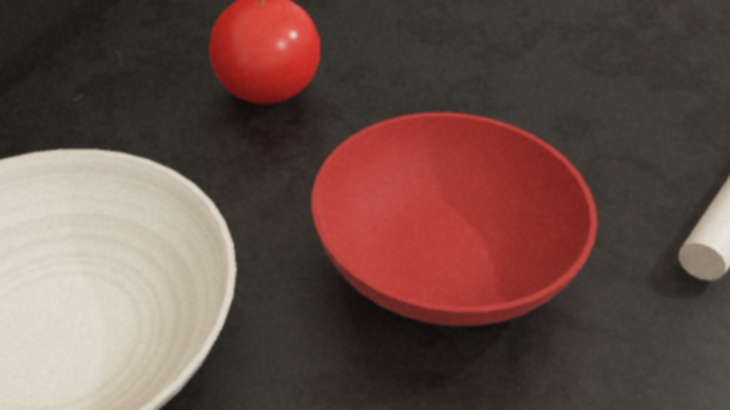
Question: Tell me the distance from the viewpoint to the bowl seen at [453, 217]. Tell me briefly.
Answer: Approximately 47.8 centimetres.

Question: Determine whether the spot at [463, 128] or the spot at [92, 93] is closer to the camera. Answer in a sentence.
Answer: It's the spot at [463, 128].

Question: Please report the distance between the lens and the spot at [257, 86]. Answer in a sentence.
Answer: It's roughly 52.1 centimetres from the lens.

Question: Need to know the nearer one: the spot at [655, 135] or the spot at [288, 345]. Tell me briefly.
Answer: The spot at [288, 345], I think.

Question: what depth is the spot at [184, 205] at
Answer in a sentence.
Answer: I'd estimate 43.4 centimetres.

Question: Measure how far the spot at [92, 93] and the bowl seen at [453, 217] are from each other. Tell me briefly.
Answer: ~27.2 centimetres

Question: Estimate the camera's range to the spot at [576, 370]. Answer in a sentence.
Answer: The camera is 41.0 centimetres from the spot at [576, 370].

